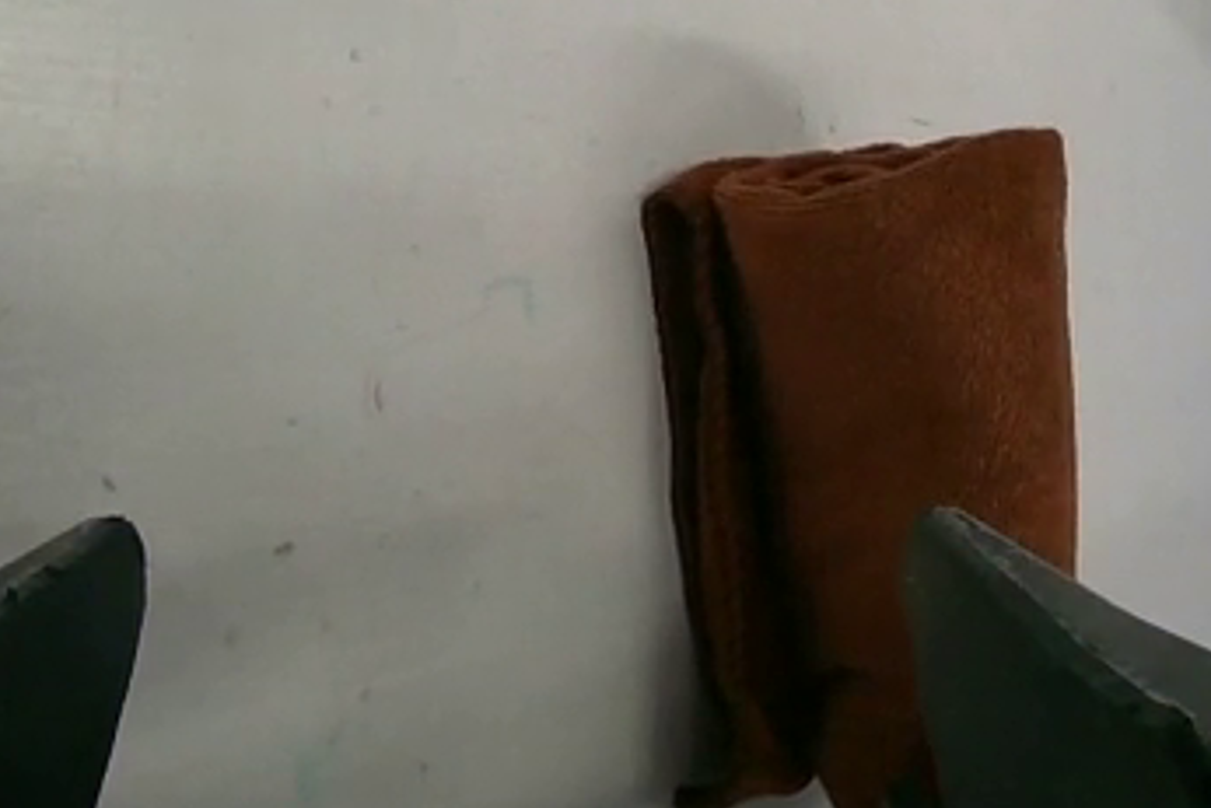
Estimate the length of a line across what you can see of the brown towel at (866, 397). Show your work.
Real size ≈ 12.5 cm
Edges: (852, 151), (890, 780)
Size in the image = √((890 − 852)² + (780 − 151)²) = 630 px
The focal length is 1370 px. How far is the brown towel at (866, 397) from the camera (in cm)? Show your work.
Depth = focal length × real size / size in the image = 1370 × 12.5 / 630 = 27.2 cm
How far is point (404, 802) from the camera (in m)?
0.24
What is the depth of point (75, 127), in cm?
18.7
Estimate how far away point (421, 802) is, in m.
0.24
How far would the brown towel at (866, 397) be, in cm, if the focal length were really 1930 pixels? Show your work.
Depth = focal length × real size / size in the image = 1930 × 12.5 / 630 = 38.3 cm
